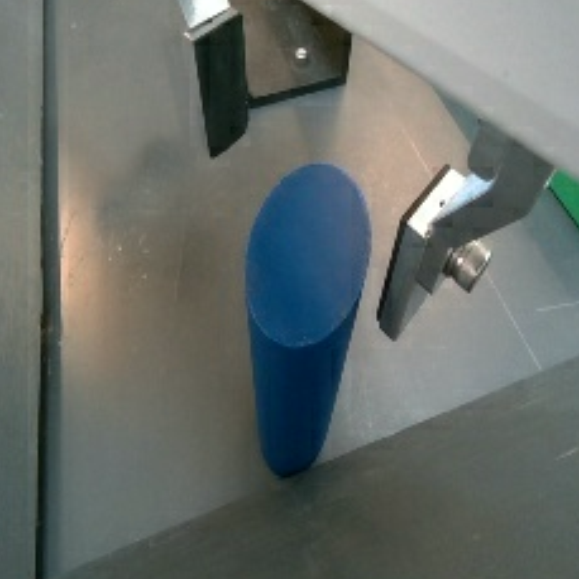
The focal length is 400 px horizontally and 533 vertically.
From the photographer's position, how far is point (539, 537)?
0.119 meters

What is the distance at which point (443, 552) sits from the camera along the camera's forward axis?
0.122 meters

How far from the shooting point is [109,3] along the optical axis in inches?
14.12

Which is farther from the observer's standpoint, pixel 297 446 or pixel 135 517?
pixel 135 517

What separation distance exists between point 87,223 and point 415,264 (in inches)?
8.41

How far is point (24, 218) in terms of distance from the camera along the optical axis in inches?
8.85

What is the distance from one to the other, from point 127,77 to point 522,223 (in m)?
0.302

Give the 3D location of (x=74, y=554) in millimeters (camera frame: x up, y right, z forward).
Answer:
(-87, -94, 169)

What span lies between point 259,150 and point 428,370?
0.159 metres

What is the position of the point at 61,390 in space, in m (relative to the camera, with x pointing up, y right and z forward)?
(-0.039, -0.117, 0.200)

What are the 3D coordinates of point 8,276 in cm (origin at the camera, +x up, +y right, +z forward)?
(0.5, -14.7, 20.3)

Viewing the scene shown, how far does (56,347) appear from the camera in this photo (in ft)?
0.691

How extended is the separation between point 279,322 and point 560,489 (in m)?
0.107

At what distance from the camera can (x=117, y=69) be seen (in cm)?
31.6

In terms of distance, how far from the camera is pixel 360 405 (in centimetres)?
20.1

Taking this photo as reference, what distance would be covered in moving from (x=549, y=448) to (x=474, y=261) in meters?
0.081

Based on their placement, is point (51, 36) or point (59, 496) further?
point (51, 36)

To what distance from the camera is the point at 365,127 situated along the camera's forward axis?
0.292 m

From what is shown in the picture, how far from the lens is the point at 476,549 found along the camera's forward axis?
120 mm

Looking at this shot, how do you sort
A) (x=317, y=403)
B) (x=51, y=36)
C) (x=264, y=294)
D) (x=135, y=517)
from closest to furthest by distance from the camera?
(x=264, y=294)
(x=317, y=403)
(x=135, y=517)
(x=51, y=36)

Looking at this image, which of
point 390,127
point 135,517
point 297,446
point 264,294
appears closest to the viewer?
point 264,294

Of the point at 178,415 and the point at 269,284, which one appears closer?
the point at 269,284

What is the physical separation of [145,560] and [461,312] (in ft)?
0.607
